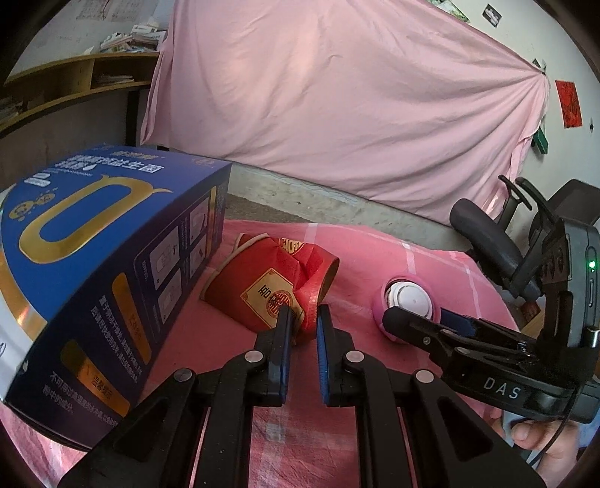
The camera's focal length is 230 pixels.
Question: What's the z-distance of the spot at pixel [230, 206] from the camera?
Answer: approximately 1.123 m

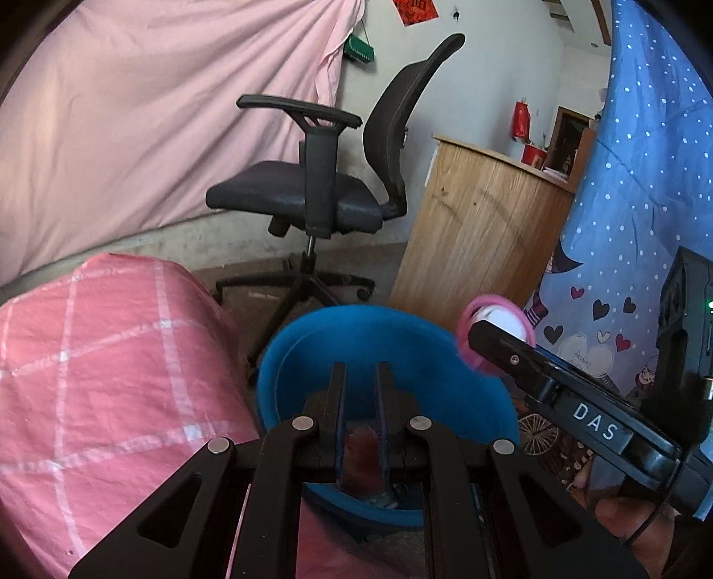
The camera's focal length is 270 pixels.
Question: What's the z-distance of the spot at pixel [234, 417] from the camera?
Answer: approximately 0.148 m

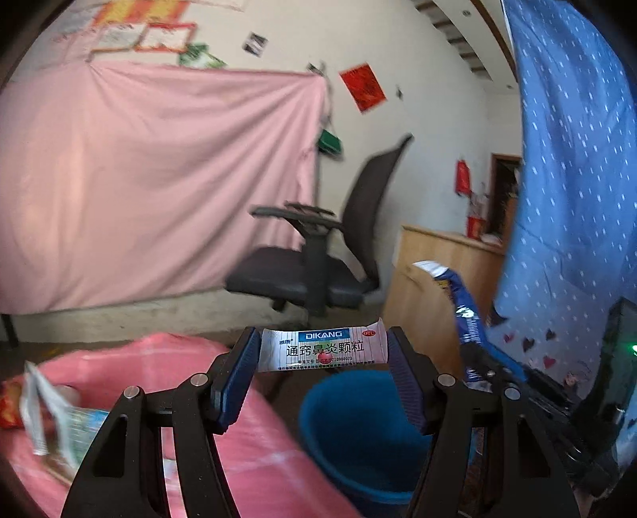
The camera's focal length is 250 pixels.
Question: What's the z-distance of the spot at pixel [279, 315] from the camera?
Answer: approximately 1.428 m

